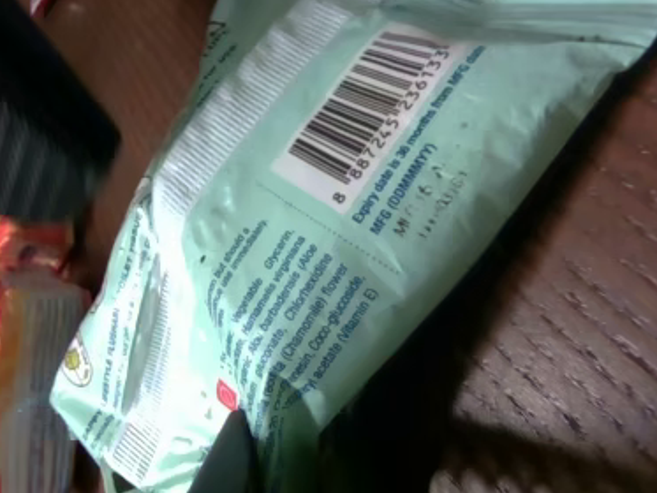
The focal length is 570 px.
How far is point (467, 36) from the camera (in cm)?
7.4
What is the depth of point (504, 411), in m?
0.077
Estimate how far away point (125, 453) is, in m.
0.110
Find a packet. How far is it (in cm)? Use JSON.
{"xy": [398, 90], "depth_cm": 7.4}
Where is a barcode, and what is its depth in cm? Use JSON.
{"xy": [347, 134], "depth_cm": 7.6}
